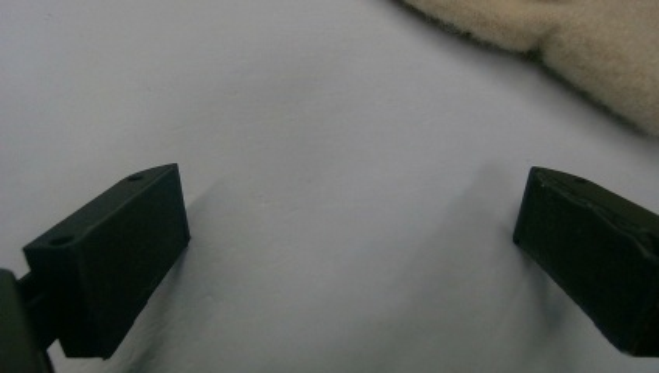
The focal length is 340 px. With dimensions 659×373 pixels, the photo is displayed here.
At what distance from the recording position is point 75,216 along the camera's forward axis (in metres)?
0.061

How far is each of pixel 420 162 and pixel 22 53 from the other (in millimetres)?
147

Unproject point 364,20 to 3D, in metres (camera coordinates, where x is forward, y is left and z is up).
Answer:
(0.132, -0.014, 0.065)

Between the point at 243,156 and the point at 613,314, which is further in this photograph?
the point at 243,156

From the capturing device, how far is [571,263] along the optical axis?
6.9 centimetres

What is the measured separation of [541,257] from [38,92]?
0.162 m

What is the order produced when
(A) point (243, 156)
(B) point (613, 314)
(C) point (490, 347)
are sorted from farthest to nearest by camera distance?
(A) point (243, 156) → (C) point (490, 347) → (B) point (613, 314)

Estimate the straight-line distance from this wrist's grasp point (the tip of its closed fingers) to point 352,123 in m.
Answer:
0.017

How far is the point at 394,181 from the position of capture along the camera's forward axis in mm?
105

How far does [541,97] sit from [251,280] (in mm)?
116

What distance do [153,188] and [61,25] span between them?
10.5 cm

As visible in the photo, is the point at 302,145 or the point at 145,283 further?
the point at 302,145

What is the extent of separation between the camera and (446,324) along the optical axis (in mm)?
88

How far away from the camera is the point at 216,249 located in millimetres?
95

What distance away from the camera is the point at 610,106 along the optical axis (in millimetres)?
117

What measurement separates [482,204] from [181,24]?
12.7 cm

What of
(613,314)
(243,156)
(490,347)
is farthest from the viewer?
(243,156)

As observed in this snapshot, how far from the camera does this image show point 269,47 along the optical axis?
0.125 meters

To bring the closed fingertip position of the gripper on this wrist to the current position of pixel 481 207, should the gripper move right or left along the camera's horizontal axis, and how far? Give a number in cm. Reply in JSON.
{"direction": "right", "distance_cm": 4.1}

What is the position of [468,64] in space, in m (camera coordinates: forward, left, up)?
(0.124, -0.051, 0.045)

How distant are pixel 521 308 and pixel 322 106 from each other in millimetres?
85

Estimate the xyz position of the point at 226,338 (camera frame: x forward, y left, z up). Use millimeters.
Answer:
(86, 26, -39)

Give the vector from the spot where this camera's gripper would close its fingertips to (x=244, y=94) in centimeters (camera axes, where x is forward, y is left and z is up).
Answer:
(0.9, 3.4, 2.7)

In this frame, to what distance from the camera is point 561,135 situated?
0.371 ft

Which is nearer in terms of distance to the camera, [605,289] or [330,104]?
[605,289]

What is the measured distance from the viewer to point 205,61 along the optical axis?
0.400 ft

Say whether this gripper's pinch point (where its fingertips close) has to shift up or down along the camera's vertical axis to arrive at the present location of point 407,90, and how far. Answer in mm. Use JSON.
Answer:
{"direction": "up", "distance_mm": 29}
